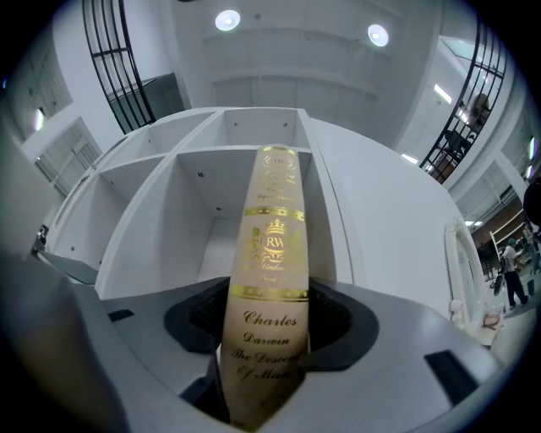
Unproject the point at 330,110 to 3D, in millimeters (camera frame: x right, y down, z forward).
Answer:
(1764, -3017, 2899)

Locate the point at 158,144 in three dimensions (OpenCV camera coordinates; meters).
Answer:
(-0.558, -0.351, 0.471)

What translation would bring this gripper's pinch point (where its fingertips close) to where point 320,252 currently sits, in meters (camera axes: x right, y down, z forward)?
(0.066, -0.008, 0.032)

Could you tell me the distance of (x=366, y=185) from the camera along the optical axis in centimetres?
50.7

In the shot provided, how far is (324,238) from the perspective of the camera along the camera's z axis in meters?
0.133

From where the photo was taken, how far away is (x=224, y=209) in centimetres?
35.8

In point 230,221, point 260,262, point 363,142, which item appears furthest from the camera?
point 363,142

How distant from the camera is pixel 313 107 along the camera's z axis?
2938 mm

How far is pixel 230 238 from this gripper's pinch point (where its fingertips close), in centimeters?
28.9

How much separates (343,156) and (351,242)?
733 millimetres

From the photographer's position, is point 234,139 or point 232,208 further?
point 234,139

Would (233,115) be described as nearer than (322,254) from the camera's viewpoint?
No

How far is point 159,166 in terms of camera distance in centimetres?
18.9

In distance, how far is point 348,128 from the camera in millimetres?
3130

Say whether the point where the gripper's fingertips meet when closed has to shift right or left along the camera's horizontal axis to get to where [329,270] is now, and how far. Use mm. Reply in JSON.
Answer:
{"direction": "right", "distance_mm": 65}

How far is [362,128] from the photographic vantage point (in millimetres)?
2946

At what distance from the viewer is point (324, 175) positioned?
0.164 metres

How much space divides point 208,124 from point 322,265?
0.422 m

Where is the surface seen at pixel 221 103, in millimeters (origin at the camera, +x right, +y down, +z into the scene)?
(-1407, -3209, 2887)

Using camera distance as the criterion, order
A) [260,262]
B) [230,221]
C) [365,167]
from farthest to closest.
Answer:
[365,167] > [230,221] > [260,262]

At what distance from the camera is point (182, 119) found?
1.309 ft

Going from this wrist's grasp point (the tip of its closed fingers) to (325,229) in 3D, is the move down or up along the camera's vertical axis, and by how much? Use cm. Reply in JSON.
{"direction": "up", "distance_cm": 3.6}

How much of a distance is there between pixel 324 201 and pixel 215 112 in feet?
1.600

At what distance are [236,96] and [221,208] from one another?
13.679ft

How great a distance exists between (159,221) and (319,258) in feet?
0.849

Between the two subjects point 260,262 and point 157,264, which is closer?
point 260,262

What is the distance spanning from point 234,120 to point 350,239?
0.516 meters
